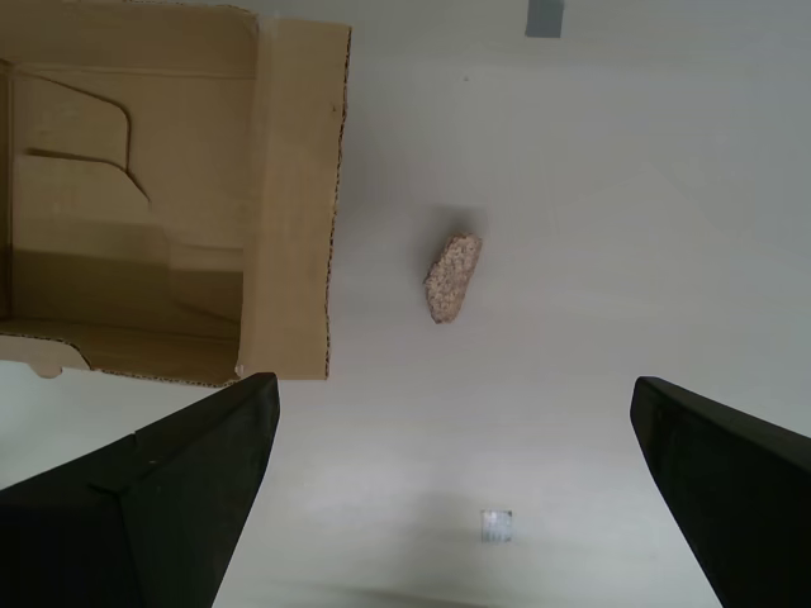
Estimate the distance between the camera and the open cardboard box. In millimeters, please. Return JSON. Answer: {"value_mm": 363}
